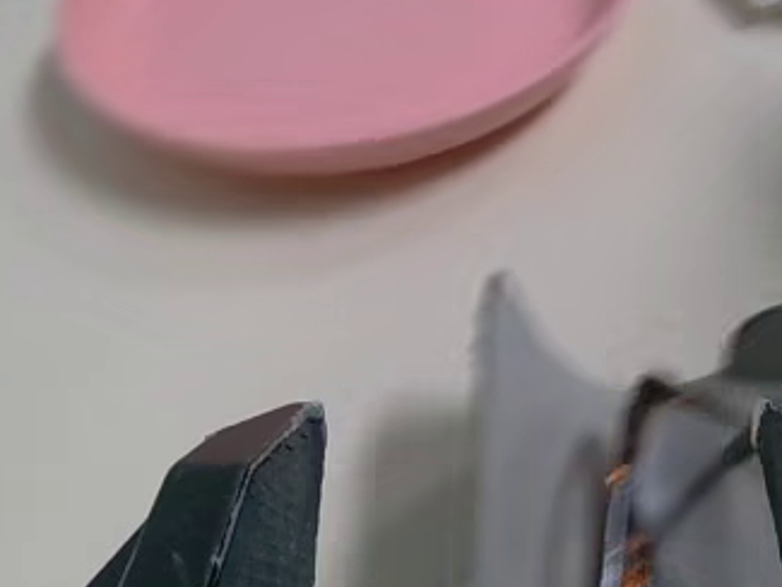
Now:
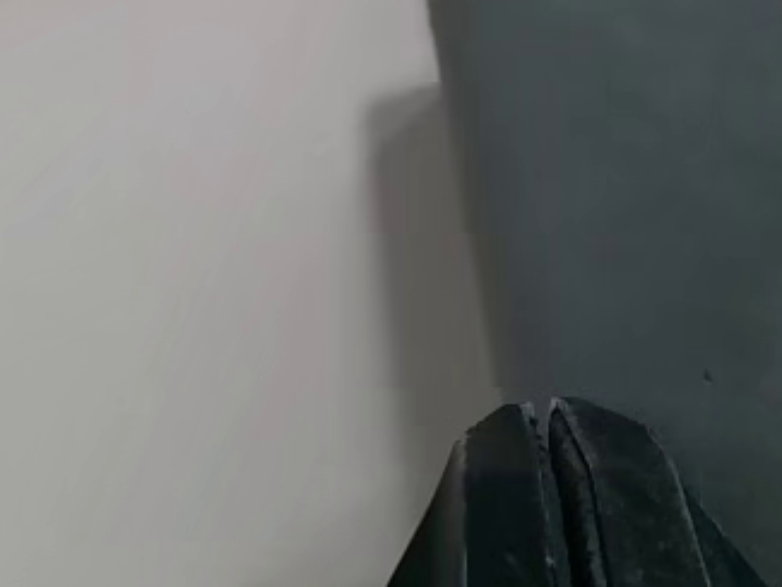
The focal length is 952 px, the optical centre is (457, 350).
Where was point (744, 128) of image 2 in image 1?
out of view
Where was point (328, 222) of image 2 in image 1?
hidden
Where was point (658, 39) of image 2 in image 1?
out of view
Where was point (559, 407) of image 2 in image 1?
on the gripper
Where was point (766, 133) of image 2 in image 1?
out of view
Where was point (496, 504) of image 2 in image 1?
on the gripper
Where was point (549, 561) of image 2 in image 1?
on the gripper
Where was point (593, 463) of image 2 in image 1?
on the gripper
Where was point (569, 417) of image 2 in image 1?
on the gripper
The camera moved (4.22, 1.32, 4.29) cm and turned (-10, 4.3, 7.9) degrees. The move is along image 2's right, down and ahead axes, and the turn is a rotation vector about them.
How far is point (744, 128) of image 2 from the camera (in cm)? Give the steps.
In image 1: out of view, so can't triangulate
Depth by eye ≈ 11.3 cm
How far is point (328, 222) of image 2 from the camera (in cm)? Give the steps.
In image 1: hidden, so can't triangulate
Depth by eye ≈ 16.9 cm
